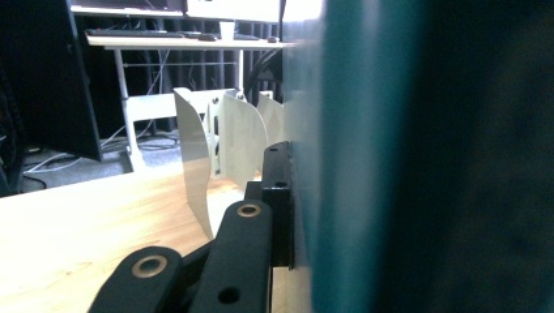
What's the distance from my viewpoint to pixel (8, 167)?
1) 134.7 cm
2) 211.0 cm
1)
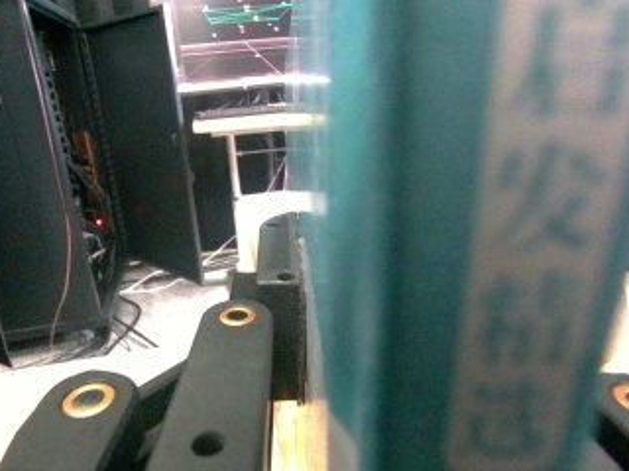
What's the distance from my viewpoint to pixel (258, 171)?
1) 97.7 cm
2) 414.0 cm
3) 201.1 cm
3)
